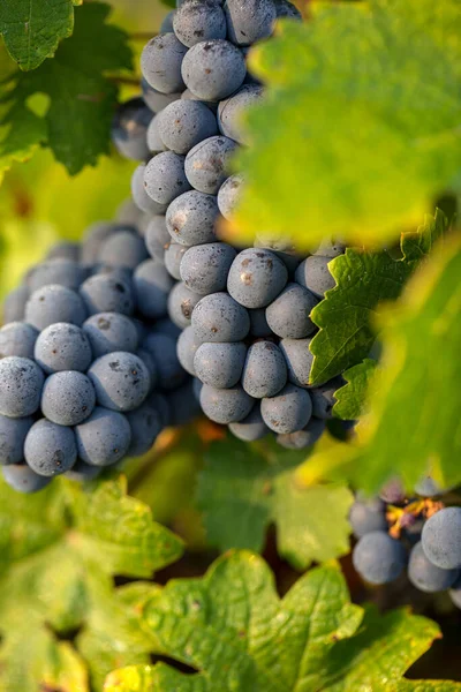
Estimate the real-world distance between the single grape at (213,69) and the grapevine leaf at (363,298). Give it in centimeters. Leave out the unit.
5.9

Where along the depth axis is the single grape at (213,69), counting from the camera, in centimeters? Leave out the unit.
24.7

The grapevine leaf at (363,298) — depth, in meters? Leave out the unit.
0.252

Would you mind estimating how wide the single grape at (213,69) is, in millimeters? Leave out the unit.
14

